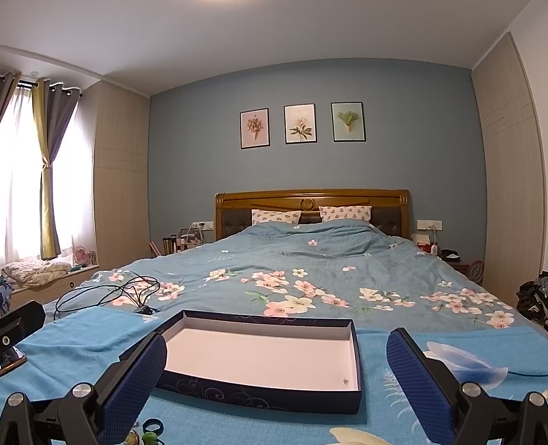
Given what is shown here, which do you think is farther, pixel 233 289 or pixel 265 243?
pixel 265 243

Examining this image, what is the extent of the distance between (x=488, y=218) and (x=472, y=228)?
208 mm

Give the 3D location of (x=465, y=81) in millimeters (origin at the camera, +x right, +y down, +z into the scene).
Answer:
(1910, -1520, 1979)

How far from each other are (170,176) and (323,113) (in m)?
1.751

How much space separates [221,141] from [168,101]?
3.102ft

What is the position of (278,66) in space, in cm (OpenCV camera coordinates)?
(4.3, -162.8, 247.8)

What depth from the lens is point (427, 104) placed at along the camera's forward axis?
6.975 feet

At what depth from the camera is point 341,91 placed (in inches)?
92.07

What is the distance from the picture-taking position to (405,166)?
223.2 cm

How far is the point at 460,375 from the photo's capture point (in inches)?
9.36

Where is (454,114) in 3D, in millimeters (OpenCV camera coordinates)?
(1714, -1111, 2053)

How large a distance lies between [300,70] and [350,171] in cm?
115.4

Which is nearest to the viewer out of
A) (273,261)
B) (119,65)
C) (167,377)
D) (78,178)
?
(167,377)

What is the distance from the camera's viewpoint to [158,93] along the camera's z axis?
2.847 m

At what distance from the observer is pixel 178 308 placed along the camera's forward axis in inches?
26.59

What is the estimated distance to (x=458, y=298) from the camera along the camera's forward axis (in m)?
0.728

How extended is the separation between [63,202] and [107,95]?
117.7 centimetres

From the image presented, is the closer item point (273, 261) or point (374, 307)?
point (374, 307)

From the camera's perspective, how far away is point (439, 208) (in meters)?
2.166

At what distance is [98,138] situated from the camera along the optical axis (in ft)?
7.189

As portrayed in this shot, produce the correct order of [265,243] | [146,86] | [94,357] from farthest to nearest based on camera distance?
[146,86], [265,243], [94,357]

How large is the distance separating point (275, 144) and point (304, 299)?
6.706ft

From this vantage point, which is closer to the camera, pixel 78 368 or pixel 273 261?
pixel 78 368
